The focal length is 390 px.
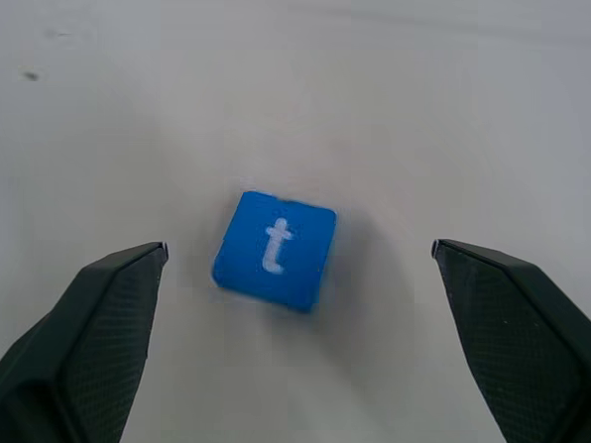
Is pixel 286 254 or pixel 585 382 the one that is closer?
pixel 585 382

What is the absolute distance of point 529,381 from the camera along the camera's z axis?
0.216 feet

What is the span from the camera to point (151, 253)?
0.094 meters

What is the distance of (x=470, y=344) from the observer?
0.085m

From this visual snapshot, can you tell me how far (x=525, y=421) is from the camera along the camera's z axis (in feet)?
0.219

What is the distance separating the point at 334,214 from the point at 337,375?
50 millimetres

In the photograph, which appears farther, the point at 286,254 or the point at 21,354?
the point at 286,254

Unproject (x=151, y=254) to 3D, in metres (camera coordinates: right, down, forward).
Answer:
(-0.035, 0.008, 0.094)

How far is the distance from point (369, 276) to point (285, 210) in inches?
1.43

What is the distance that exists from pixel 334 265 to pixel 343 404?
0.045m

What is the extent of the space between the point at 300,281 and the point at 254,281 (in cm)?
1.4

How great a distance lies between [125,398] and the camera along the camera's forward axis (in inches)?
2.87

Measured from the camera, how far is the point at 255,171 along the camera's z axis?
6.19 inches

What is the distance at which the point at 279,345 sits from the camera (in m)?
0.124

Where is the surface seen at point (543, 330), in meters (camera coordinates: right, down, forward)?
(0.040, 0.018, 0.064)

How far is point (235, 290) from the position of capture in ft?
0.396

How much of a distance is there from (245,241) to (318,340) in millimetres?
39

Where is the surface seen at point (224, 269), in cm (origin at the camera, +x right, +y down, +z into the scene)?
(-2.2, 1.5, 12.2)

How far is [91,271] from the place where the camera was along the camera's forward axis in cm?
7.2

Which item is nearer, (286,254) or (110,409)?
(110,409)
